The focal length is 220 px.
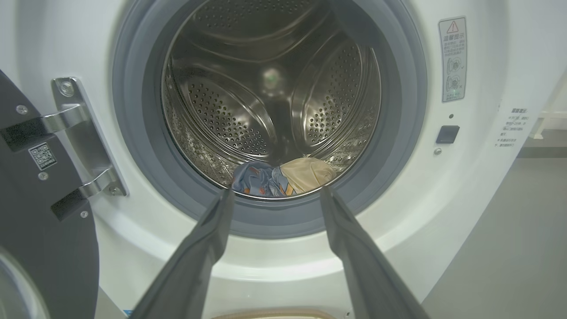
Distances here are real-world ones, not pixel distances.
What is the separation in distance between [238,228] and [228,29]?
38.3 cm

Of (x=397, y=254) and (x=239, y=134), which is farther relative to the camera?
(x=239, y=134)

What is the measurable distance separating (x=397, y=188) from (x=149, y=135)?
0.310m

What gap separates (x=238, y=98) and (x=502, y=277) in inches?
33.00

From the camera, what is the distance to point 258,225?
0.315m

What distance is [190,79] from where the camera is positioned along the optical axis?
0.522m

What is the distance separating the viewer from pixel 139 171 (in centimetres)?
25.3

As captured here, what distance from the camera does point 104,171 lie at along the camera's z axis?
23.5 cm

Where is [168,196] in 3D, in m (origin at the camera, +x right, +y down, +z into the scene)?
(-0.145, 0.052, 0.273)

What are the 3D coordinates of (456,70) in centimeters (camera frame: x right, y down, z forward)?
(17.4, -8.7, 21.4)

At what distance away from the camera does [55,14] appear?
0.547 ft

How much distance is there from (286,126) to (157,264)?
1.317ft

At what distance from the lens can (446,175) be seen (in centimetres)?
27.5

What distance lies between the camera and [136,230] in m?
0.290

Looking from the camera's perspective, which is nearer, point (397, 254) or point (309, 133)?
point (397, 254)

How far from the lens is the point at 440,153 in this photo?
26.3 cm

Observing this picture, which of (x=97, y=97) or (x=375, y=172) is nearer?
(x=97, y=97)

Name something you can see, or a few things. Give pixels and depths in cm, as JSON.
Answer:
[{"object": "washing machine door", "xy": [40, 213], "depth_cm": 17.3}]
